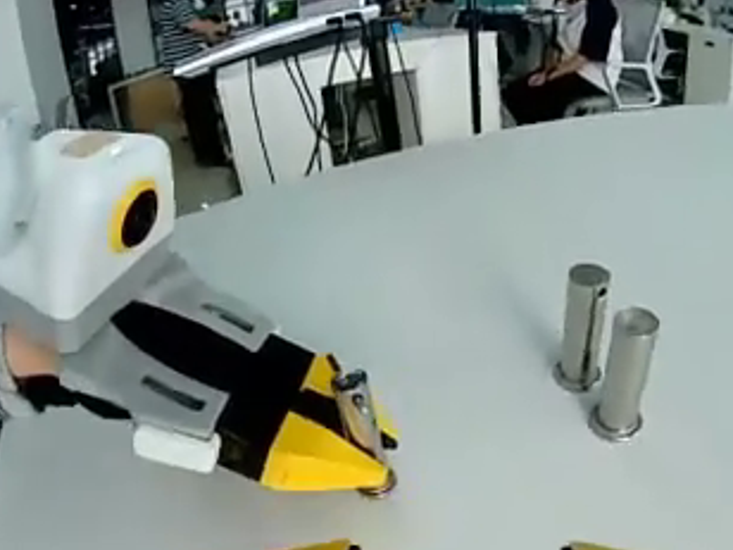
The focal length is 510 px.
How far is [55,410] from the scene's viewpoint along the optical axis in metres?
0.294

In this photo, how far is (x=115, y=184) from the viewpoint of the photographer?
147 millimetres

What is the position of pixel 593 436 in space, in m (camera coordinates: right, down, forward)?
(0.106, 0.075, 0.210)

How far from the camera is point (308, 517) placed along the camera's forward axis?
0.202 metres

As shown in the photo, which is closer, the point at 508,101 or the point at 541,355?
the point at 541,355

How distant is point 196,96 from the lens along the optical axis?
3538mm

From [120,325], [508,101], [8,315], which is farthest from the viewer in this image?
[508,101]

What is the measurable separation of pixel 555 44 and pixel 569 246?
2.266 metres

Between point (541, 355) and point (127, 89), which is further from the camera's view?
point (127, 89)

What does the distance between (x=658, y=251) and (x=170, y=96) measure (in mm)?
4768

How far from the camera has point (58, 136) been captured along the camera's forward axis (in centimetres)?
15.5

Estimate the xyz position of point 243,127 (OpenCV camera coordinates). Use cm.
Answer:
(-51.5, -61.3, 199.0)

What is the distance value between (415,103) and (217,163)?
77.63 inches

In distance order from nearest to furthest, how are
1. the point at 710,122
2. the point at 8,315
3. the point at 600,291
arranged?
the point at 8,315
the point at 600,291
the point at 710,122

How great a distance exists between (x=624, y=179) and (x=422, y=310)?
0.291 m

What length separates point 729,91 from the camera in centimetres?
247.1

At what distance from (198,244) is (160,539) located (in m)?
0.319

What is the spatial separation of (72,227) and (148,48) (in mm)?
4864

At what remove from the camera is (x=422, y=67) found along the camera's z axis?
193.2cm

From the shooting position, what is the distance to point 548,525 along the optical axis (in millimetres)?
177

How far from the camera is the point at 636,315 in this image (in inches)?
7.22

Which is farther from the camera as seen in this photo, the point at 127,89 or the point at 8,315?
the point at 127,89

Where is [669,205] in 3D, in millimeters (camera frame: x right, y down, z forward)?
(274, -70, 400)
